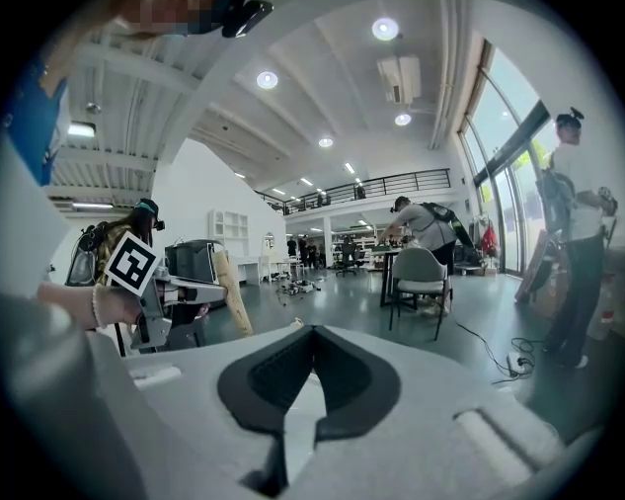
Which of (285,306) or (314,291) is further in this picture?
(314,291)

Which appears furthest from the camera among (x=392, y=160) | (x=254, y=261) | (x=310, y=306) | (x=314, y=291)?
(x=392, y=160)

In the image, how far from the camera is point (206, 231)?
2.96 m

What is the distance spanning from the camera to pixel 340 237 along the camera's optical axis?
7374mm

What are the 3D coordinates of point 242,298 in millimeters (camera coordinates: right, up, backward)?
(-1320, -916, -2579)

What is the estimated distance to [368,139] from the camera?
17.720 ft

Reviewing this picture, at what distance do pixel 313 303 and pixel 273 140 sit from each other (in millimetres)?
7130

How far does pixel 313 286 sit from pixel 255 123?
255.91 inches

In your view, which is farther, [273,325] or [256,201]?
[256,201]

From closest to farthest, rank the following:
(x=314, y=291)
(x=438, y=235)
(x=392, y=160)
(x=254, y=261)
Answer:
(x=438, y=235) → (x=314, y=291) → (x=254, y=261) → (x=392, y=160)

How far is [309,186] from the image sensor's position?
29.413ft

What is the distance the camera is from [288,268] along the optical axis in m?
4.97

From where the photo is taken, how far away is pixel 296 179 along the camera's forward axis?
7.73 m

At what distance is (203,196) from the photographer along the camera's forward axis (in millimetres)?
2866

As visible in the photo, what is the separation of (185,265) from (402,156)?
747.5 centimetres

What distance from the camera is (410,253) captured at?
1.04 meters

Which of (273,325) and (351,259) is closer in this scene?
(273,325)

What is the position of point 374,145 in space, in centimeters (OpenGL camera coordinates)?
(265.7, 451.3, -536.4)

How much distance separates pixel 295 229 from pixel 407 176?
5.71 meters

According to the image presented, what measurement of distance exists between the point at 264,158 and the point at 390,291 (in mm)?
8227

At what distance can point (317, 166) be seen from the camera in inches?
267.25

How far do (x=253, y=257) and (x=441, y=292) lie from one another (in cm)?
384.8

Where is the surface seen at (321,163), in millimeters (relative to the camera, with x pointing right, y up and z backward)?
(418, 4234, -6677)
